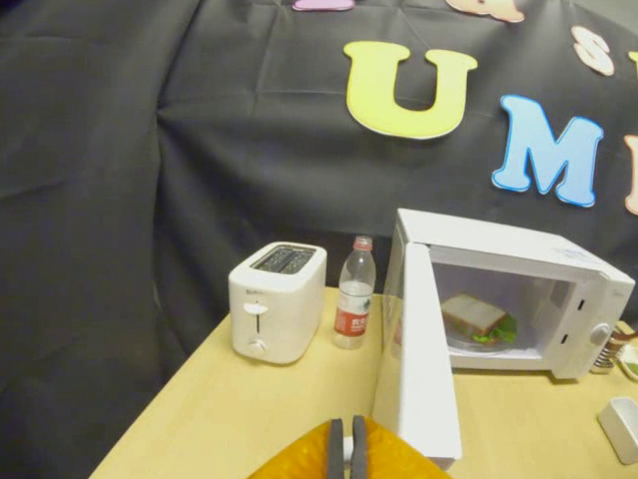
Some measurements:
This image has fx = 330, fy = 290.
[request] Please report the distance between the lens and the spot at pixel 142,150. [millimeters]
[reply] 709
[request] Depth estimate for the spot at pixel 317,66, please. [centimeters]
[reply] 72.6
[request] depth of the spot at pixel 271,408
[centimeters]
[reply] 41.5
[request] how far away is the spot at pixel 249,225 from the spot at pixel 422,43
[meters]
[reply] 0.742
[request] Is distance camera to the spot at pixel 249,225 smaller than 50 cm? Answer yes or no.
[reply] no
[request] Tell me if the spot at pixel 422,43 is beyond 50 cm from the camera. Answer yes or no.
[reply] yes
